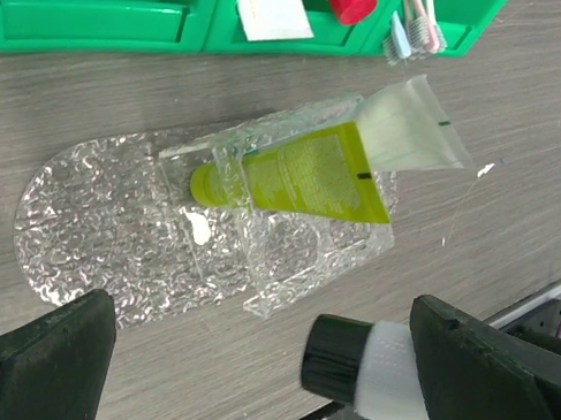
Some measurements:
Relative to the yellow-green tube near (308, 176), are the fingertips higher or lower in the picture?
In the picture, the fingertips appear lower than the yellow-green tube near (308, 176).
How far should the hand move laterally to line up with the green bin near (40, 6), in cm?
10.4 centimetres to the left, more or less.
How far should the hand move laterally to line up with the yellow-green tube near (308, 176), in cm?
2.0 centimetres to the right, more or less.
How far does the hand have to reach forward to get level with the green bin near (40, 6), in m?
I'd say 0.150 metres.
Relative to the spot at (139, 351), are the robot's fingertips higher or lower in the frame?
The robot's fingertips are higher in the frame.
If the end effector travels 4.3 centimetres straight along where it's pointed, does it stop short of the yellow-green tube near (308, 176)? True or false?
True
